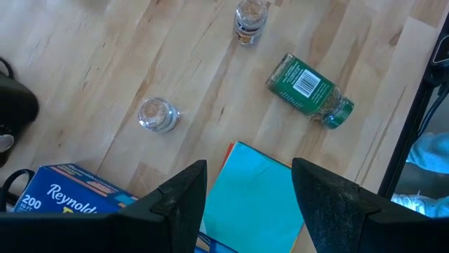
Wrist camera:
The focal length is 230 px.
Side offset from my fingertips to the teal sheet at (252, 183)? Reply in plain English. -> The horizontal offset in the image from the tool tip to the teal sheet at (252, 183) is 0.024 m right.
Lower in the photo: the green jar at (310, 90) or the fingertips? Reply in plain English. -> In the photo, the fingertips appear lower than the green jar at (310, 90).
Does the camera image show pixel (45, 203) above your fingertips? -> No.
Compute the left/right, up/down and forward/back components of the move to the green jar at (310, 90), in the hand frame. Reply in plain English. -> In the tool frame, the green jar at (310, 90) is offset from the fingertips by 0.093 m right, 0.004 m up and 0.181 m forward.
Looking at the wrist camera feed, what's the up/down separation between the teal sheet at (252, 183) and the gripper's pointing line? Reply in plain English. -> In tool coordinates, the vertical delta from the gripper's pointing axis to the teal sheet at (252, 183) is 0.113 m down.
